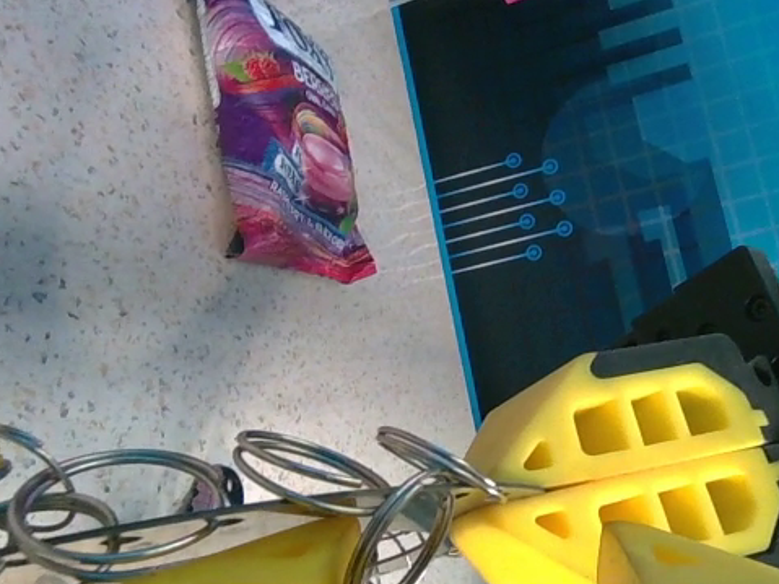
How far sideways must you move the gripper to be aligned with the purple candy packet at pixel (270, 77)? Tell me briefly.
Close to 4.0 inches left.
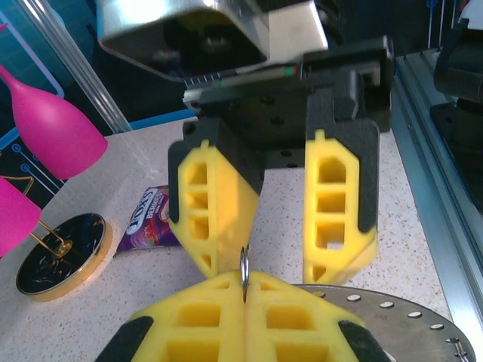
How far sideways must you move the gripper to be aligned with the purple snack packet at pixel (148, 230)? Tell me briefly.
Close to 5.5 inches left.
